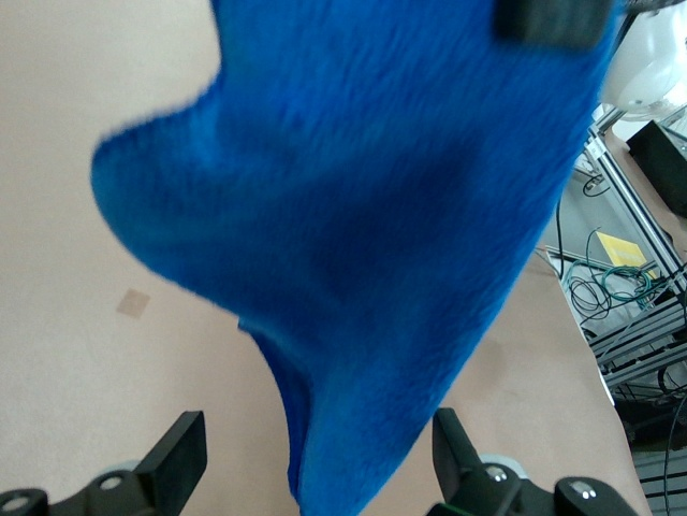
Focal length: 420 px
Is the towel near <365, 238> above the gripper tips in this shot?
Yes.
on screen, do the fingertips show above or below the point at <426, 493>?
Above.
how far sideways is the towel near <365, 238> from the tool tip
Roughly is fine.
Right by 16 mm.
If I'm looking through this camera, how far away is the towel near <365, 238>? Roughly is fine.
Approximately 127 mm.
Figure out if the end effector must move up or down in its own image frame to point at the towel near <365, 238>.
Up.
